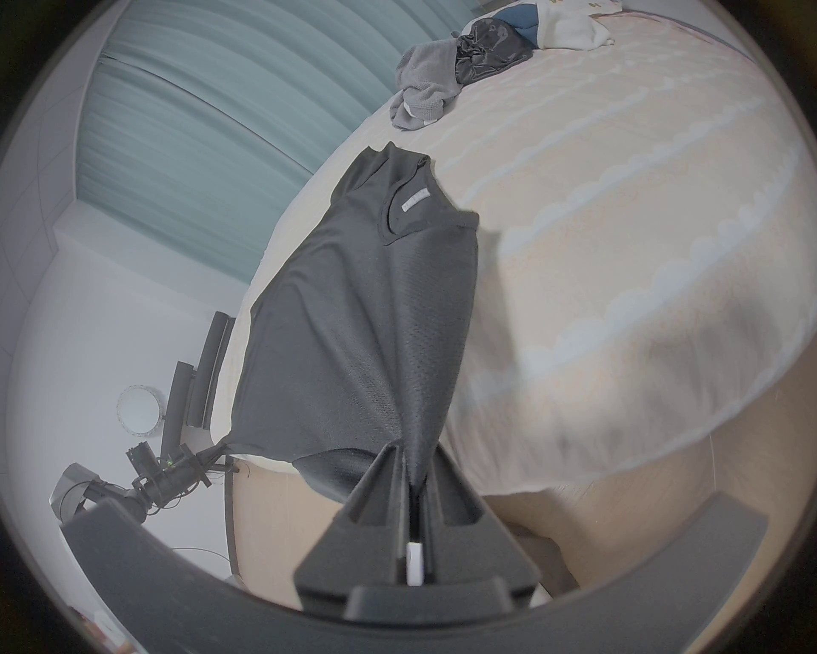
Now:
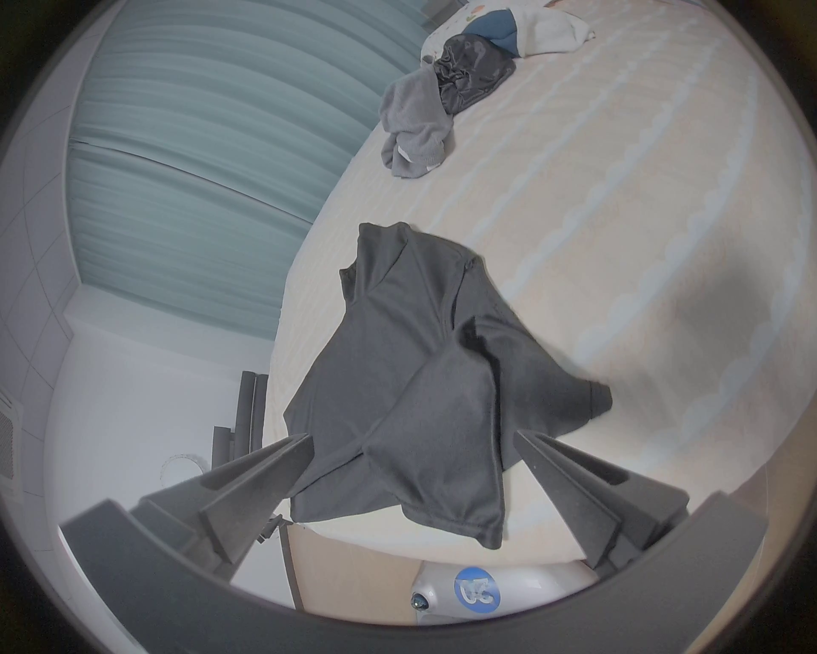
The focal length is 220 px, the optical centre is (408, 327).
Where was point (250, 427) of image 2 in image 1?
[212, 370]
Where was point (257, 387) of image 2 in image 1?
[226, 330]
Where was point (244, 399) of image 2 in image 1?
[213, 340]
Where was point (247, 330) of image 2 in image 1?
[229, 271]
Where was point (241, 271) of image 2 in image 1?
[234, 210]
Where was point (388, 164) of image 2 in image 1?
[393, 117]
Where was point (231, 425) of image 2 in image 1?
[195, 363]
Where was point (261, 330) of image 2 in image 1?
[242, 273]
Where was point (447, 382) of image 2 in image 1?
[382, 278]
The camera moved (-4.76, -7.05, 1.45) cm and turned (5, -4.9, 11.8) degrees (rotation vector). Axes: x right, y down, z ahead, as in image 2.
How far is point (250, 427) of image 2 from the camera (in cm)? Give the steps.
In image 1: (212, 370)
Lens distortion: too large to triangulate
Depth by eye ≈ 177.6 cm
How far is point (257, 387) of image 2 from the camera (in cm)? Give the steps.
In image 1: (226, 330)
Lens distortion: too large to triangulate
Depth by eye ≈ 203.8 cm
